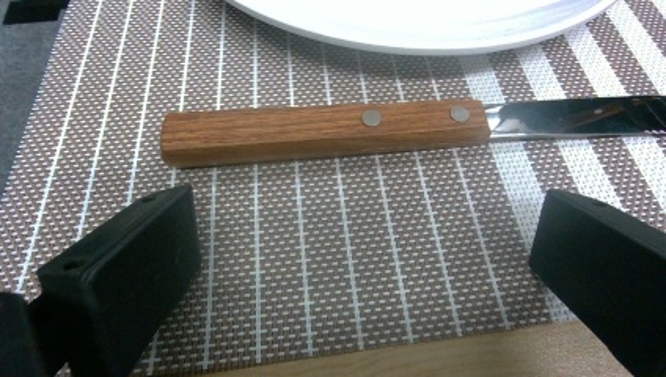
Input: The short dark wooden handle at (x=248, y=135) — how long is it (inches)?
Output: 3.8 inches
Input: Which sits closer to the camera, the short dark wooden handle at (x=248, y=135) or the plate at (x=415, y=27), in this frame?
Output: the short dark wooden handle
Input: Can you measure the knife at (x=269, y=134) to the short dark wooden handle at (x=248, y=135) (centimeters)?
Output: 0.6 centimeters
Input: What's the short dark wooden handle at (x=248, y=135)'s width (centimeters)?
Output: 1.4 centimeters
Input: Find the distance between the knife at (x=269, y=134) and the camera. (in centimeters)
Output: 9.8 centimeters
